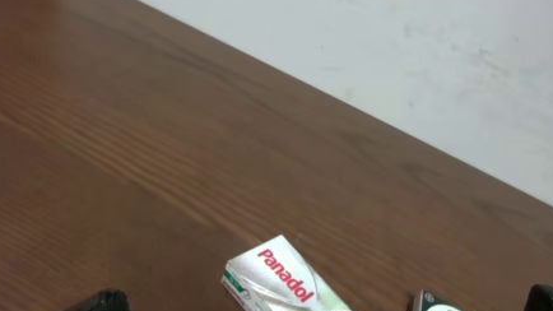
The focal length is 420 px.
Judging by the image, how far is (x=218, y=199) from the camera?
0.364 m

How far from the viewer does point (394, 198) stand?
1.488 ft

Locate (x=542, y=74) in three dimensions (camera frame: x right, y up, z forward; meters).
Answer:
(0.349, 0.107, 0.511)

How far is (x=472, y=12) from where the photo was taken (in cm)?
50.9

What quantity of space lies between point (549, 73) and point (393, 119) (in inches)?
8.46

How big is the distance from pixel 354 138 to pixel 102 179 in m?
0.314

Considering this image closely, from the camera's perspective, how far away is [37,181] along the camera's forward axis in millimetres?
319

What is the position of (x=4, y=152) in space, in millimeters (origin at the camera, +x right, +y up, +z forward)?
(-204, 2, 332)

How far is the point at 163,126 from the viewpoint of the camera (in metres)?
0.424

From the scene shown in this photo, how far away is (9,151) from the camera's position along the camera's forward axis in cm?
33.4

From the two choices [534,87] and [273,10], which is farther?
[273,10]

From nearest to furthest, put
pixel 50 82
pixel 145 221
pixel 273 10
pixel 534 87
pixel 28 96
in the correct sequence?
1. pixel 145 221
2. pixel 28 96
3. pixel 50 82
4. pixel 534 87
5. pixel 273 10

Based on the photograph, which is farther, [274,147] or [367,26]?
[367,26]

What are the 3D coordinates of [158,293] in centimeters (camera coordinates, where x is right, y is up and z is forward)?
(-7.5, -8.9, 27.4)

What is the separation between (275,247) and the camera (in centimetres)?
29.8

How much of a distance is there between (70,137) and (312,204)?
0.220 meters

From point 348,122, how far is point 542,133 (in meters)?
0.272

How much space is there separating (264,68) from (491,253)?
0.395 metres

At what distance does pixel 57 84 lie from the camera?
1.391 ft

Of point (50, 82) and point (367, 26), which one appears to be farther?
point (367, 26)

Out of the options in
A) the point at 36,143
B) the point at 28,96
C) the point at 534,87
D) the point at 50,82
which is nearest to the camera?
the point at 36,143

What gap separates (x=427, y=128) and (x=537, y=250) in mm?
222

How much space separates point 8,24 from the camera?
484mm
